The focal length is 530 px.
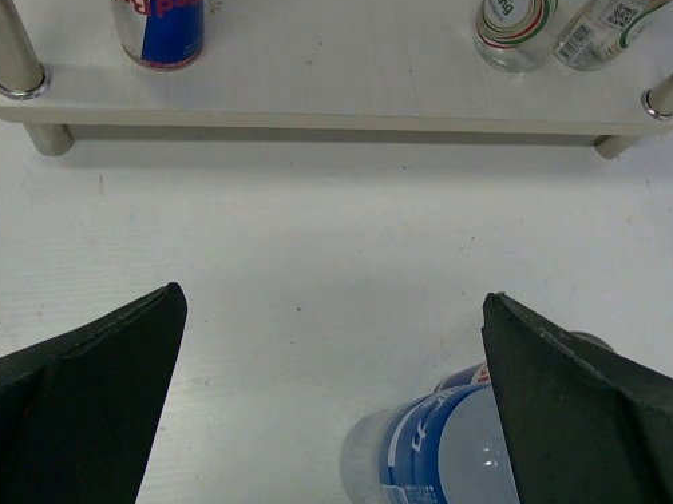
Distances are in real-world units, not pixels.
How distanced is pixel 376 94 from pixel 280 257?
132mm

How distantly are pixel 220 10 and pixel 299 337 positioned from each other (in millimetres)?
231

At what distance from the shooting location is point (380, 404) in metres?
0.347

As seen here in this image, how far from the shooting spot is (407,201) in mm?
408

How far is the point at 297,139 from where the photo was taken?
0.407 m

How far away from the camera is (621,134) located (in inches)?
16.24

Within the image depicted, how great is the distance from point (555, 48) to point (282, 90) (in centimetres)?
20.5

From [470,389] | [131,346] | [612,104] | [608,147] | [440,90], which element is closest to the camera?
[131,346]

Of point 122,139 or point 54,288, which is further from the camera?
point 122,139

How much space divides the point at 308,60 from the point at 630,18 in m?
0.226

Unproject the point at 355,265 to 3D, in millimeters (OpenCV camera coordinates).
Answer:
(14, 10, 379)

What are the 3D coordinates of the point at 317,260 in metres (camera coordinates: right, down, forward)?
(-0.013, 0.006, 0.375)

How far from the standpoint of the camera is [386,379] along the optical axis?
35.3 cm

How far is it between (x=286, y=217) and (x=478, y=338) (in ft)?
0.539

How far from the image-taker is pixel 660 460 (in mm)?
64

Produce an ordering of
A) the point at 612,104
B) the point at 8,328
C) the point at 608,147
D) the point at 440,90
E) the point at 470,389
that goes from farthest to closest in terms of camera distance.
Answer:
the point at 608,147 > the point at 612,104 > the point at 440,90 > the point at 8,328 > the point at 470,389

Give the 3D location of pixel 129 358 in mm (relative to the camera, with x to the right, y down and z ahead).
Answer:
(-45, 23, 116)

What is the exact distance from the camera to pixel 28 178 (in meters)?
0.354

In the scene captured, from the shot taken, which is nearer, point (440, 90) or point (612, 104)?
point (440, 90)

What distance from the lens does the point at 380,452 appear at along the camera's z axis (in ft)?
0.838

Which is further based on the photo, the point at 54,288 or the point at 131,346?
the point at 54,288

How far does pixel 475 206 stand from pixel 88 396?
0.362m

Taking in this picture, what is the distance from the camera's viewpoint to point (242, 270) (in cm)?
36.1
